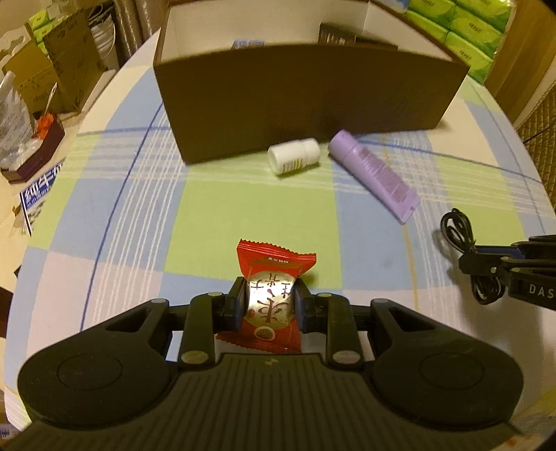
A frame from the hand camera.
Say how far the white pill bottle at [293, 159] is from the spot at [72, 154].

Estimated: 11.3 inches.

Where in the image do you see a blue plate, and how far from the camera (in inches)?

I don't see a blue plate.

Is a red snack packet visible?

yes

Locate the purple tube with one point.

[373, 175]

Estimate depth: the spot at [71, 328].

It's 6.5 inches away.

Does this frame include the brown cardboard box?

yes

